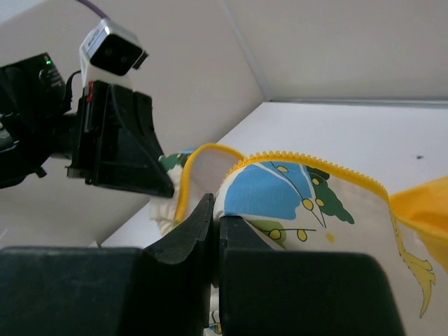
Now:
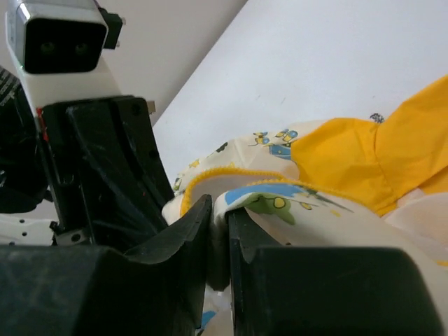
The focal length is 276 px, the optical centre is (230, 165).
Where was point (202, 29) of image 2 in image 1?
[218, 121]
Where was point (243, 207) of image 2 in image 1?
on the gripper
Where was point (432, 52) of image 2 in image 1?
[394, 174]
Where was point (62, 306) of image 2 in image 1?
on the gripper
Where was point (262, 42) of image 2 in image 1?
[266, 141]
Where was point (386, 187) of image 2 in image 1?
hidden
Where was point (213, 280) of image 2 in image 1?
moved
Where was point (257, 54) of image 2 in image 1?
[260, 150]
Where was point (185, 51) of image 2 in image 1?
[200, 136]
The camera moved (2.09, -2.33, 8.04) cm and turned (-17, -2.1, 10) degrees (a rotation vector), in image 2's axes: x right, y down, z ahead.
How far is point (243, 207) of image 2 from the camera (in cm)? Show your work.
In image 1: it moves with the camera, so can't triangulate
Estimated depth: about 12.0 cm
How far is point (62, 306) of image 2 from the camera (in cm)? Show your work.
In image 1: it moves with the camera, so can't triangulate
Estimated depth: about 3.0 cm
